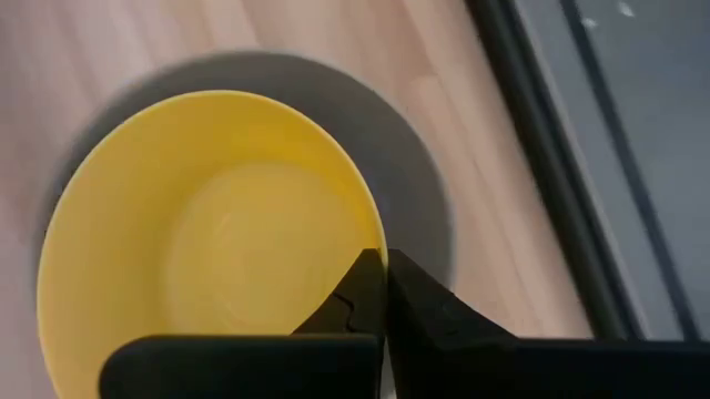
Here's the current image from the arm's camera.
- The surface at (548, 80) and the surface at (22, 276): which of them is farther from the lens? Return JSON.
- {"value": "surface at (548, 80)"}
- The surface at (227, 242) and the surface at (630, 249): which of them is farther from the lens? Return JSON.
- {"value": "surface at (630, 249)"}
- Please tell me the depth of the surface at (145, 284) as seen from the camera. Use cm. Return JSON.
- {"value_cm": 14.7}
